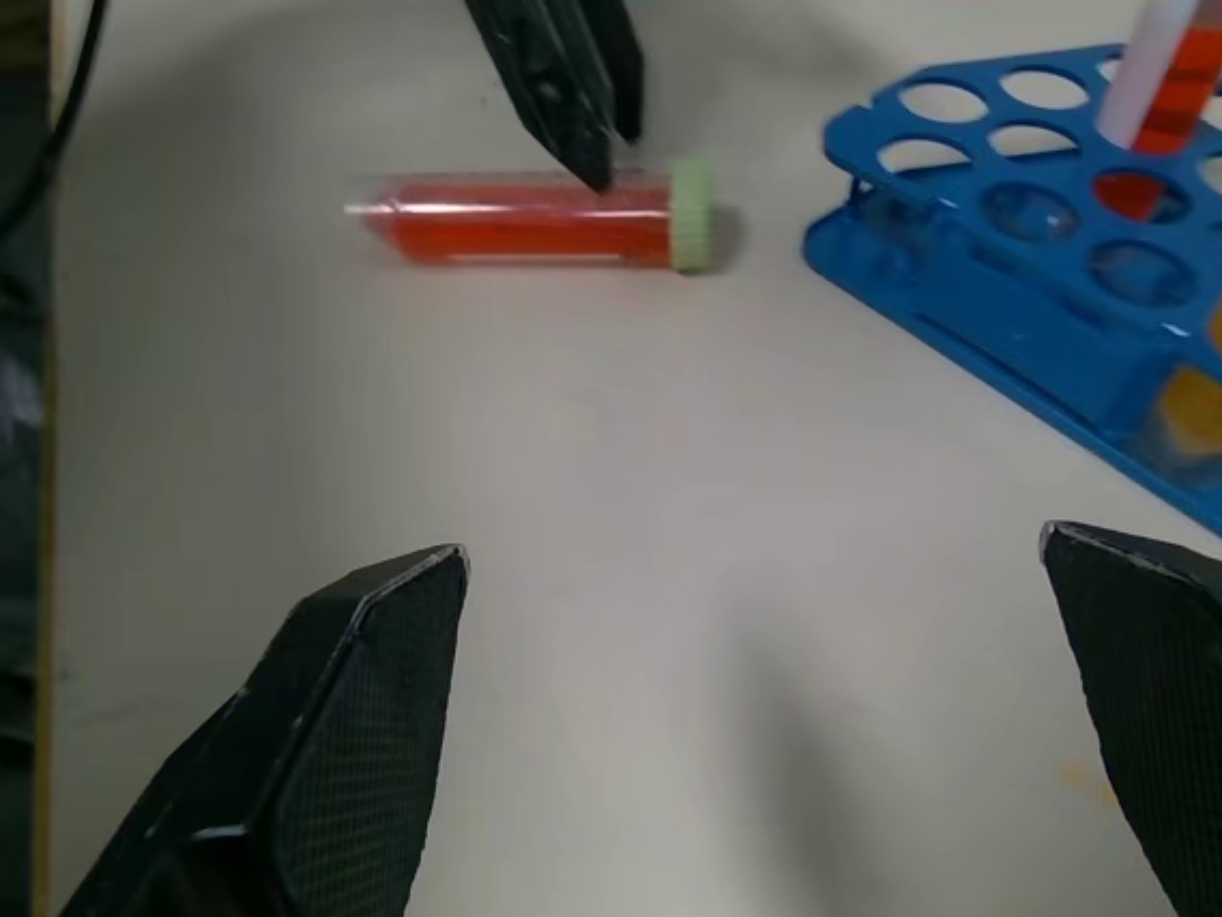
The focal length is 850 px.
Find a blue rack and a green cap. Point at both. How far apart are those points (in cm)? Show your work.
Blue rack: pixel (995, 256), depth ~ 25.1 cm
Green cap: pixel (690, 202), depth ~ 28.1 cm
Offset across the image ~ 9.4 cm
Depth offset = 28.1 - 25.1 = 3.0 cm
Straight-line distance = sqrt(offset across the image**2 + depth offset**2) = sqrt(9.4**2 + 3.0**2) = 9.9 cm
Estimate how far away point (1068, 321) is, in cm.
23.8
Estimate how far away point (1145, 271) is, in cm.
24.3
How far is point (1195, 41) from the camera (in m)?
0.242
